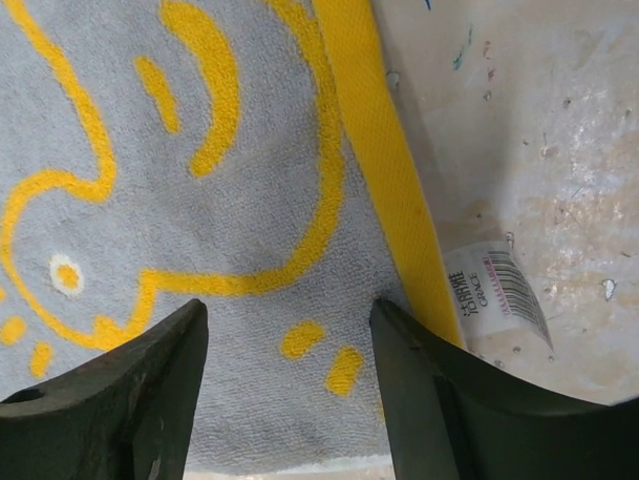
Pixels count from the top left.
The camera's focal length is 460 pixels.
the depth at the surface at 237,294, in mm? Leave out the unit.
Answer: 166
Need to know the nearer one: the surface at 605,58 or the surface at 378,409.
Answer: surface at 605,58
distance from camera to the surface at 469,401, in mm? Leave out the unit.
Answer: 69
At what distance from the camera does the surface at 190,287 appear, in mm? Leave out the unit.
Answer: 172
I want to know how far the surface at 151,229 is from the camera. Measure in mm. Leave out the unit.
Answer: 167
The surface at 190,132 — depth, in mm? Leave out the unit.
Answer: 150
